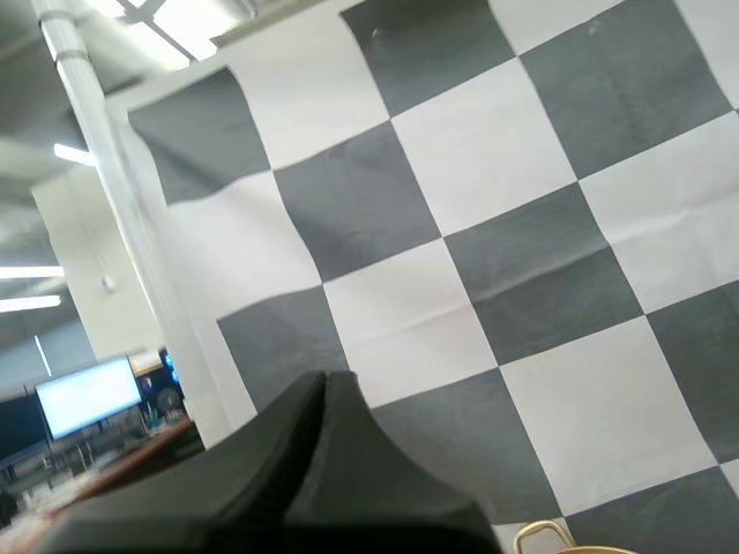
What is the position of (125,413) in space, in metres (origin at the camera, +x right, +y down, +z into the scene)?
(-1.883, 1.030, 3.322)

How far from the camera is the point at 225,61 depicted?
1.917 feet

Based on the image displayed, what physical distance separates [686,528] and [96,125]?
31.65 inches

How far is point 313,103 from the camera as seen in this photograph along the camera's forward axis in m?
0.561

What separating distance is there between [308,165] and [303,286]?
0.489 feet

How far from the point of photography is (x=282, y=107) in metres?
0.568

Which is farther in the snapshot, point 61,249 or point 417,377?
point 61,249

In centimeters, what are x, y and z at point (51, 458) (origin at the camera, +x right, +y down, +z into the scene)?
(-210.4, 118.1, 286.7)

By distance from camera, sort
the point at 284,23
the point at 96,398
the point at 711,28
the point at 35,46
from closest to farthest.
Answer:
the point at 711,28
the point at 284,23
the point at 35,46
the point at 96,398

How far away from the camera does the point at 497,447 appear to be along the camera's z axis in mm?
479

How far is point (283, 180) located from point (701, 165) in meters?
0.457

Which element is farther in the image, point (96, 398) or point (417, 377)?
point (96, 398)

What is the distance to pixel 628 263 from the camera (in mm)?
467

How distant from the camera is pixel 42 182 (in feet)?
14.006

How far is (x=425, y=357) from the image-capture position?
50.7 cm

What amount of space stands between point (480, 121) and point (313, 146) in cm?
20.2

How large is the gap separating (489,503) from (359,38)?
0.562 metres

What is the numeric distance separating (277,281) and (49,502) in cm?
305.1

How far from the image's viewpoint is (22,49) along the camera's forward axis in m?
2.557

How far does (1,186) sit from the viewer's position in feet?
13.637

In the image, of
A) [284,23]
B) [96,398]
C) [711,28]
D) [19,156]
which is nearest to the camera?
[711,28]

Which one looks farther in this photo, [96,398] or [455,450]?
[96,398]

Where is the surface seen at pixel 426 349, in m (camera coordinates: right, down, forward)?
(0.055, 0.083, 0.508)
